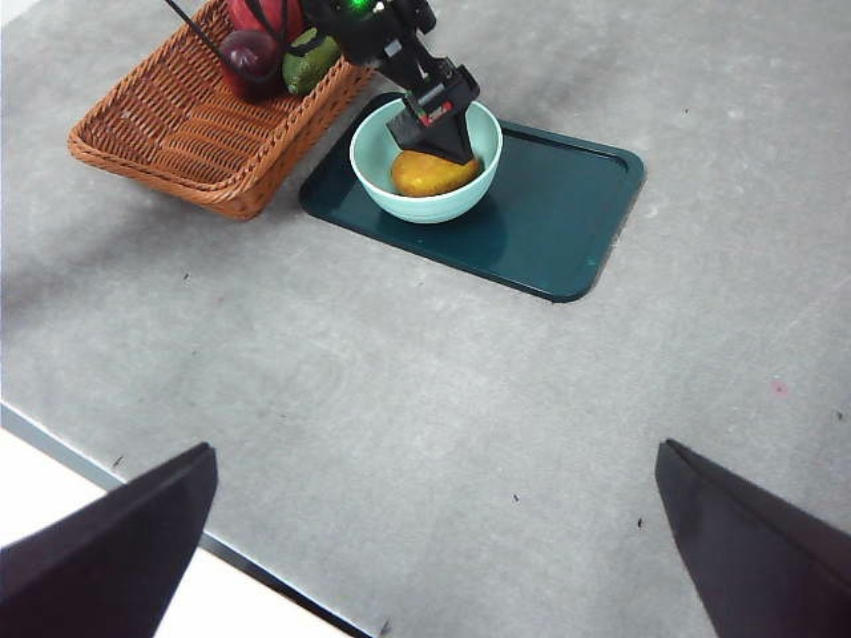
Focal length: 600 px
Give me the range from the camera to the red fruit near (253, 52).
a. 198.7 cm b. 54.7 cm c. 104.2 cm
b
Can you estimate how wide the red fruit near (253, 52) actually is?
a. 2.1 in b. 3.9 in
a
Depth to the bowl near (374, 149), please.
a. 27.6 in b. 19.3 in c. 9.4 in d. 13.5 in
b
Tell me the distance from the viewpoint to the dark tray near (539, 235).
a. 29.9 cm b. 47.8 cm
b
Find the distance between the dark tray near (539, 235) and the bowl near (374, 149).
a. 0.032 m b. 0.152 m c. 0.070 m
b
